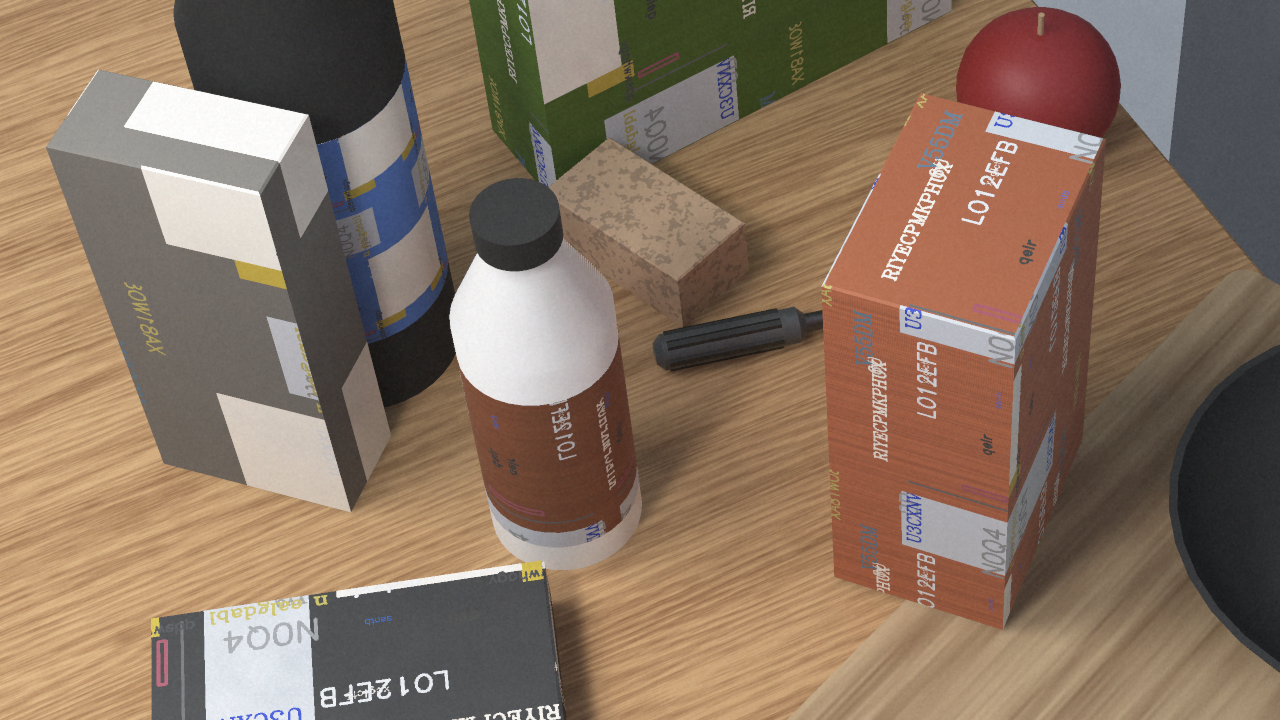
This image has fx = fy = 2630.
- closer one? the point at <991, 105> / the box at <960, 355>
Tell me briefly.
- The box at <960, 355> is closer.
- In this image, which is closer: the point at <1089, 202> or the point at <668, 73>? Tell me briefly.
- Pretty sure it's the point at <1089, 202>.
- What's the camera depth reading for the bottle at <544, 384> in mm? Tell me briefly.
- 895 mm.
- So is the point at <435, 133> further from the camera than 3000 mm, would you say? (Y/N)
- N
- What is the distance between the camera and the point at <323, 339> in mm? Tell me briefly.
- Roughly 943 mm from the viewpoint.
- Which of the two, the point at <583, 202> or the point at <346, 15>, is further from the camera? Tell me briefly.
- Farther: the point at <583, 202>
